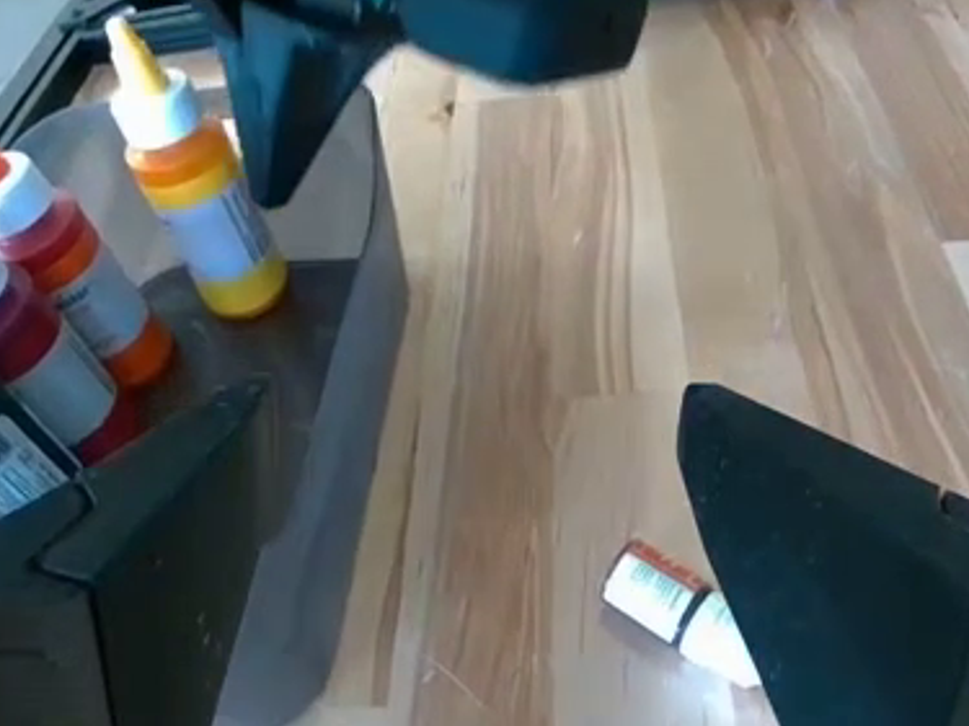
(1) right shift needed to reach the yellow bottle located at [187, 169]?
Solution: No.
(2) how far do the fingers have to go forward to get to the yellow bottle located at [187, 169]
Give it in meters. Leave out the unit.
Solution: 0.171
